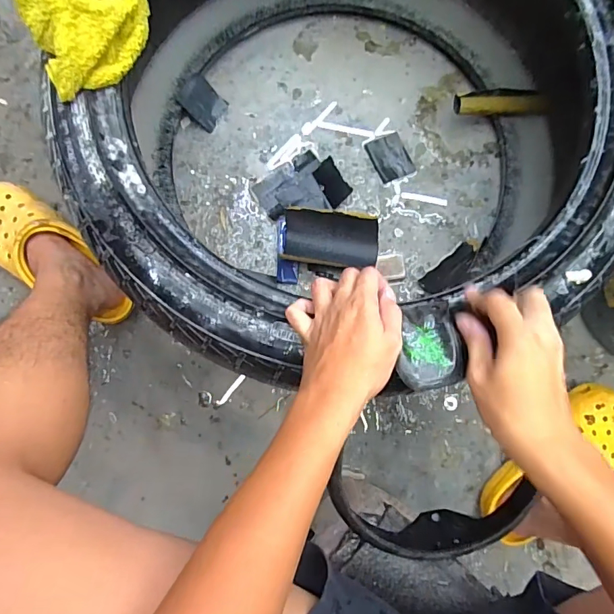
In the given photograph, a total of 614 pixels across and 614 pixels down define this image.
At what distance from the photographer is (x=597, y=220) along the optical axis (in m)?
0.444

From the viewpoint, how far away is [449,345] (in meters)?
0.381

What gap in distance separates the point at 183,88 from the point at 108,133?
27.8cm

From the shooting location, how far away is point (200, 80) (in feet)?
2.267

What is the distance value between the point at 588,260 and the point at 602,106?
17.9cm

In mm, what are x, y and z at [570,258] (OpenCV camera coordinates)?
(261, -48, 441)

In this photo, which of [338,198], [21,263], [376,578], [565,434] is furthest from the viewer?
[338,198]

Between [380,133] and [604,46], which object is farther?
[380,133]

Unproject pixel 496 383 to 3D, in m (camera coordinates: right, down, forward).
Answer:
(0.136, 0.055, 0.320)

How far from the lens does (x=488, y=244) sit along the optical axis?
0.661m

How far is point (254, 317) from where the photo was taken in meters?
0.418

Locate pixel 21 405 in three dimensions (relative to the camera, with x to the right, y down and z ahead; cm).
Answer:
(-22.4, 7.7, 34.8)

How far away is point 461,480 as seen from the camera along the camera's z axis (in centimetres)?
64.5

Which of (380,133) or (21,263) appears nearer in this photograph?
(21,263)

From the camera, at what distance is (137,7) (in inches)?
17.54

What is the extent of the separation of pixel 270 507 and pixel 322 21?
0.762 m

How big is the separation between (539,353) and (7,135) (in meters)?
0.801

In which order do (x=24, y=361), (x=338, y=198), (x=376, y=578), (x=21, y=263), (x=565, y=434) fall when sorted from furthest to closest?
(x=338, y=198)
(x=21, y=263)
(x=376, y=578)
(x=24, y=361)
(x=565, y=434)

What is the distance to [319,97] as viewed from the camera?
0.728 meters

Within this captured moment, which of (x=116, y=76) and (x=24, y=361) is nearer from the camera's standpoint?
(x=24, y=361)

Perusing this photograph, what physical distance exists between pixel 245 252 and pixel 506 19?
1.760 ft

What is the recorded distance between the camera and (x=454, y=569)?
17.14 inches

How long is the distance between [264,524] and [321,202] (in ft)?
1.704
